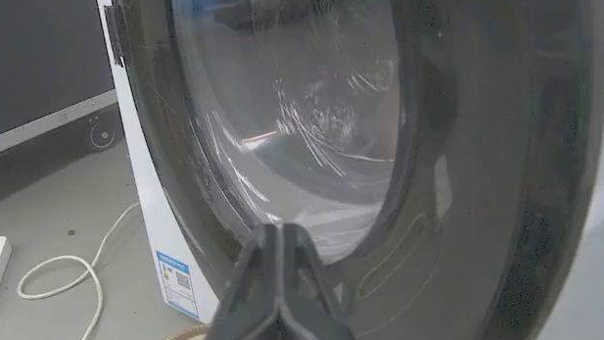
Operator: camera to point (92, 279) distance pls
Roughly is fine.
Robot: ~876 mm
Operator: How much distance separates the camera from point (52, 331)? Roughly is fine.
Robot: ~756 mm
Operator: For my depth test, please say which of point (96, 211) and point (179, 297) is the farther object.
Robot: point (96, 211)
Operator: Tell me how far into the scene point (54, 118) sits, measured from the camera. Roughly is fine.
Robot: ~1188 mm
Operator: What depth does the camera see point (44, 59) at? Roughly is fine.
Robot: ~1132 mm
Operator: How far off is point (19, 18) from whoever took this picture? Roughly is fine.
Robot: ~1054 mm
